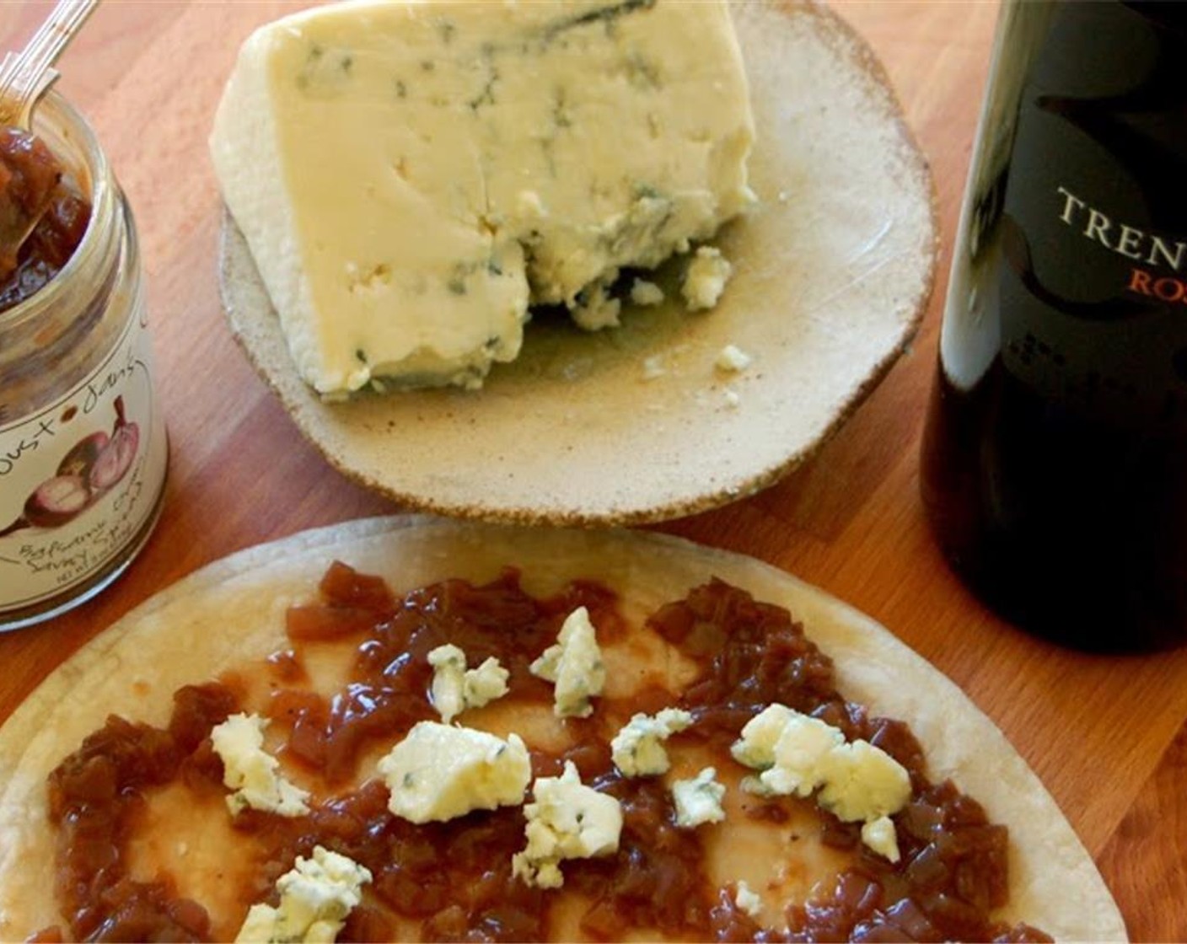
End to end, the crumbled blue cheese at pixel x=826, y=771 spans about 3 cm.
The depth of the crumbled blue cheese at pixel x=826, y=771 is 44 cm.
